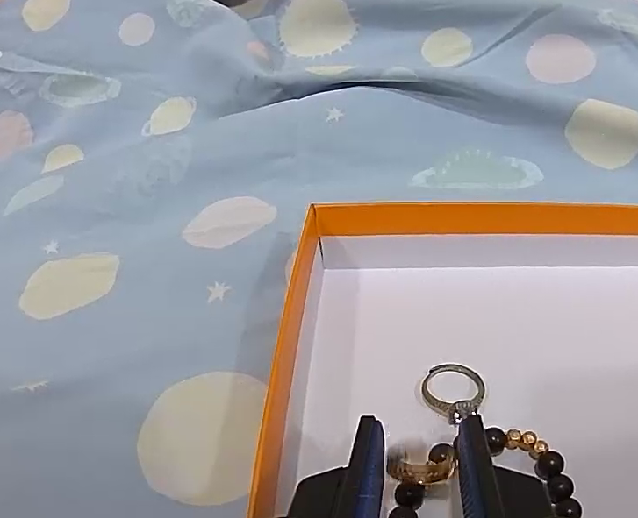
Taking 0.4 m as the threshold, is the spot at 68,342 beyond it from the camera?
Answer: nope
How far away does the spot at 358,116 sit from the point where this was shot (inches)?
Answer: about 11.2 in
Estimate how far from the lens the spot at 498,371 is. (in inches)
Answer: about 6.7 in
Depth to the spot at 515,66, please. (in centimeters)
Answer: about 32.5 cm
